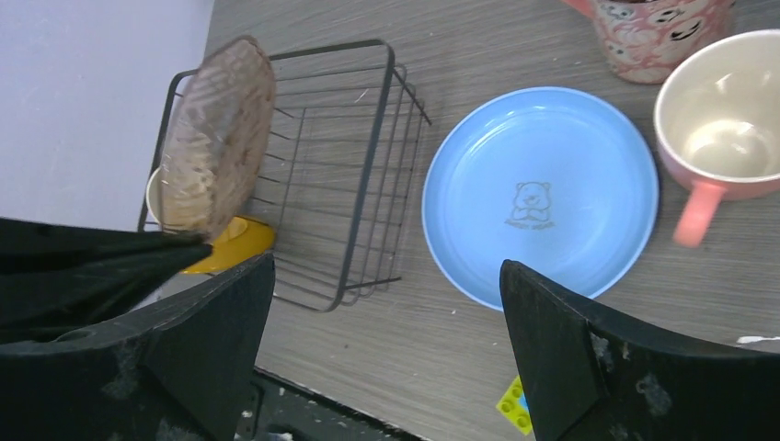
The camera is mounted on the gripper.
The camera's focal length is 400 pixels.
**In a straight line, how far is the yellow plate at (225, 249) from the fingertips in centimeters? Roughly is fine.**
That's about 38 centimeters.

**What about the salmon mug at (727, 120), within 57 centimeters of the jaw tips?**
Yes

